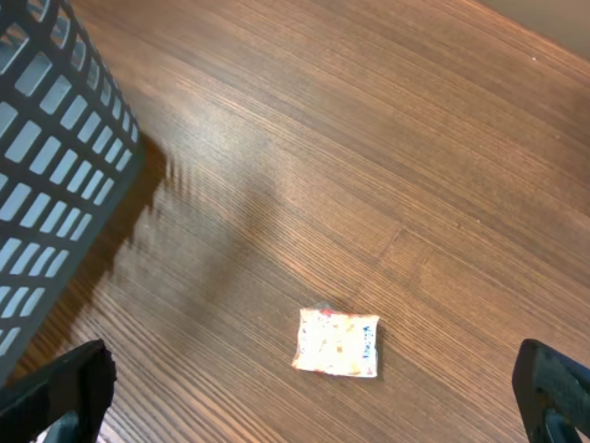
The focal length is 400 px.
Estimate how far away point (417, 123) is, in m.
0.43
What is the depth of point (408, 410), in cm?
36.0
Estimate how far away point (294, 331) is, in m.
0.38
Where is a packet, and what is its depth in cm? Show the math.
Location: (336, 335)
Edges: (298, 336), (374, 348)
Size in pixels = √((374 - 298)² + (348 - 336)²) = 77 px
Real size ≈ 6.6 cm
Distance = focal length × real size / size in pixels = 400 × 6.6 / 77 = 34.3 cm
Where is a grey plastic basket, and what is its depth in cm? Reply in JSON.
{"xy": [31, 149], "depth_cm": 25.5}
